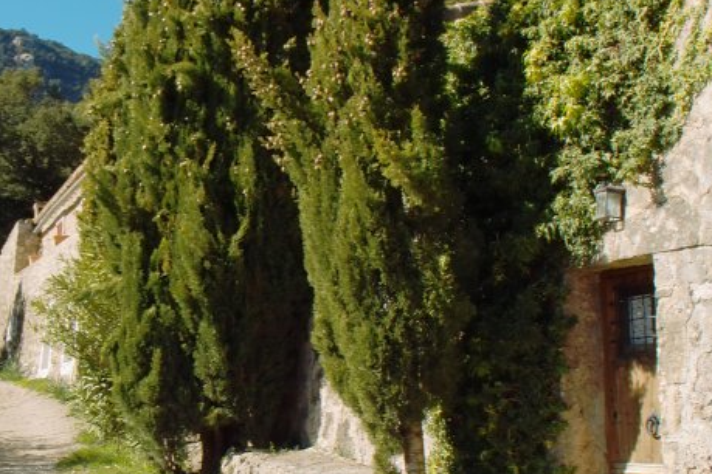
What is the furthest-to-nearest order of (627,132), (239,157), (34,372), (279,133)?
(34,372) > (239,157) > (279,133) > (627,132)

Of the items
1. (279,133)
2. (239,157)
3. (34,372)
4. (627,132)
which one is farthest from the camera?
(34,372)

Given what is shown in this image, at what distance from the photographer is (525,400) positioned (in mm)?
6496

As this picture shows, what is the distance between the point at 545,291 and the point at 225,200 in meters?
4.27

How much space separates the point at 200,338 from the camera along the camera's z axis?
9.72m

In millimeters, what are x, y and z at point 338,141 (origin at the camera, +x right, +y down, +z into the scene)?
(-108, -619, 6632)

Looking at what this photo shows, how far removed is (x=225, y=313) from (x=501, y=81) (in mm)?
3967

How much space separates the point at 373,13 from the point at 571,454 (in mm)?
3074

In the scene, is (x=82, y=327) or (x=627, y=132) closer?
(x=627, y=132)

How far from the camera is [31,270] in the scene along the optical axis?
2487 centimetres

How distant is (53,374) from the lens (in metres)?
20.7

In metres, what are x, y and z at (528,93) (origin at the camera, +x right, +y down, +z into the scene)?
(1.13, -0.94, 6.65)

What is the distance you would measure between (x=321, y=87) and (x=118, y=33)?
202 inches

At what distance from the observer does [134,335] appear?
391 inches

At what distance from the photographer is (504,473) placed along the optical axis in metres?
6.57

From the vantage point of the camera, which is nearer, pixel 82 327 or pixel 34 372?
pixel 82 327

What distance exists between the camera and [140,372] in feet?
32.4

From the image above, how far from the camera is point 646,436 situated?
244 inches

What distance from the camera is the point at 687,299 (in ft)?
18.0

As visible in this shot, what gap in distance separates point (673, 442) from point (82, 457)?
336 inches

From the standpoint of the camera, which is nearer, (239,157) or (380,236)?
(380,236)

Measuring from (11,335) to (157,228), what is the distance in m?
17.4

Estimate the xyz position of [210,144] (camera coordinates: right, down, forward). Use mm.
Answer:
(-1400, -890, 9923)
